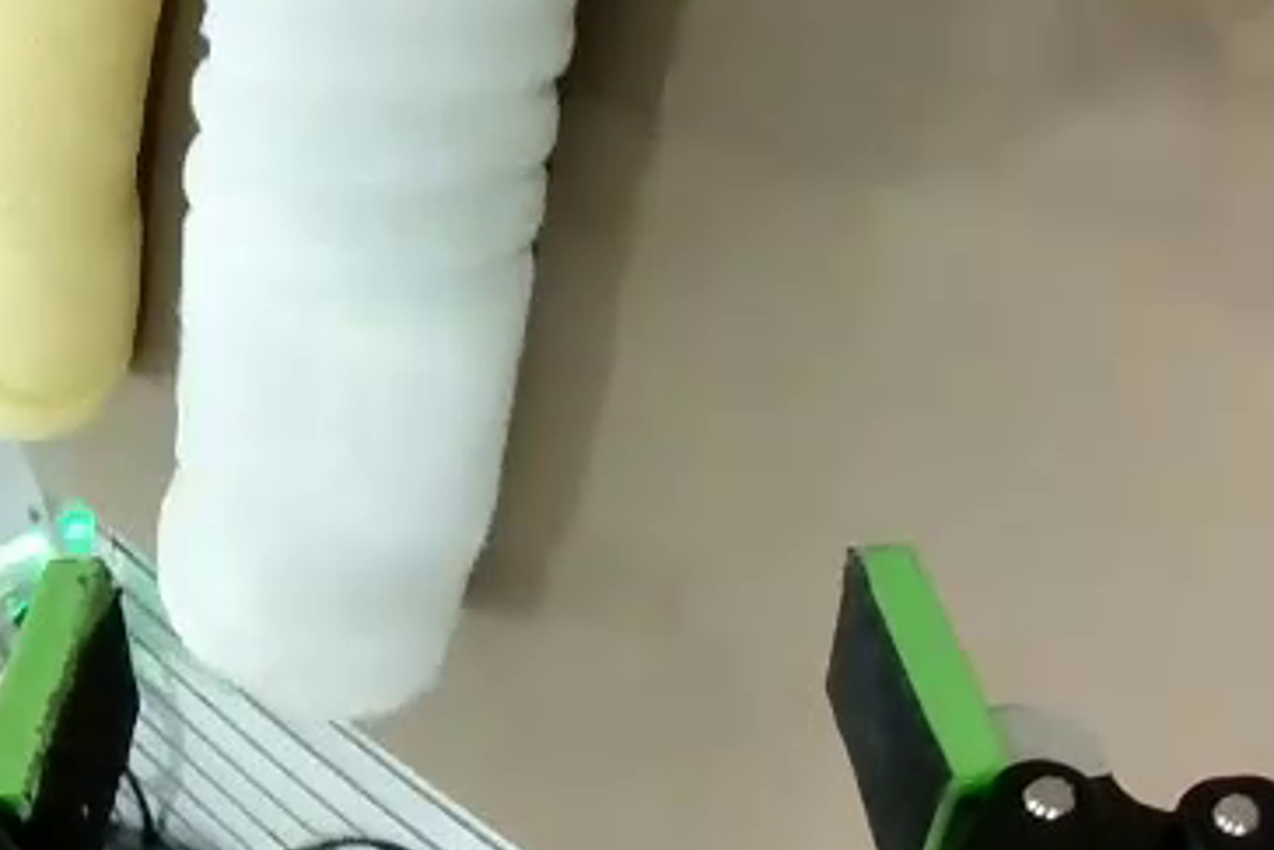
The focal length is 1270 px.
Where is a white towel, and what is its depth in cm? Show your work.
Position in the image: (355, 285)
Opposite edges: (184, 247), (525, 304)
Span in pixels = √((525 - 184)² + (304 - 247)²) = 346 px
True span ≈ 8.0 cm
Depth = focal length × true span / span in pixels = 1270 × 8.0 / 346 = 29.4 cm
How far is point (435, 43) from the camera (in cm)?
25.7
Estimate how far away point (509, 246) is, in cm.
28.8
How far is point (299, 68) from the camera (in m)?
0.257
